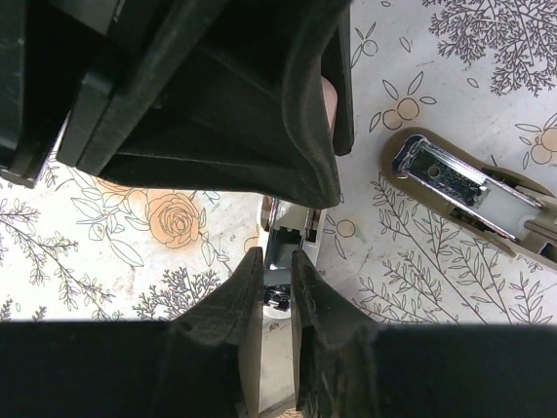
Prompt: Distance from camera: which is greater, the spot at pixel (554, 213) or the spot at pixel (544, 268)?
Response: It would be the spot at pixel (544, 268).

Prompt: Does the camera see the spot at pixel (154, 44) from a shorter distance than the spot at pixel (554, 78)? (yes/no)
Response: yes

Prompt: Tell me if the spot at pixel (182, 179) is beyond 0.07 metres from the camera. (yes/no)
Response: yes

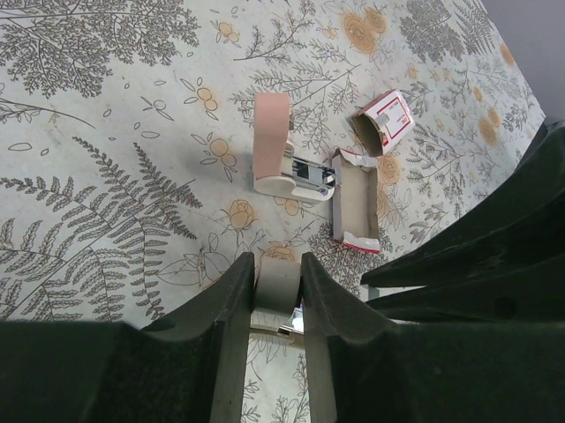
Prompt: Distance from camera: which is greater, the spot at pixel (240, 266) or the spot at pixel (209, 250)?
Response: It would be the spot at pixel (209, 250).

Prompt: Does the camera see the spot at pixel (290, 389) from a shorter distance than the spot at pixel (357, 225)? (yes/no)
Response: yes

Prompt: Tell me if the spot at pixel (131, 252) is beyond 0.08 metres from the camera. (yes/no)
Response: yes

